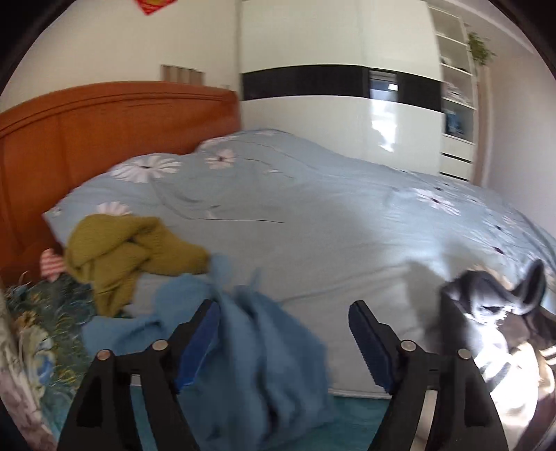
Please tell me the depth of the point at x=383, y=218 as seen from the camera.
The camera is 57.0 cm from the point at x=383, y=218.
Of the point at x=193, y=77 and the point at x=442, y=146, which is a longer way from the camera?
Farther: the point at x=442, y=146
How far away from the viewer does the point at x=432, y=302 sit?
28.6 cm, roughly.
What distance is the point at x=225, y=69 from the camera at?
130.5 cm, roughly.
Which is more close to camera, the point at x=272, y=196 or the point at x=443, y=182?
The nearer one is the point at x=272, y=196.
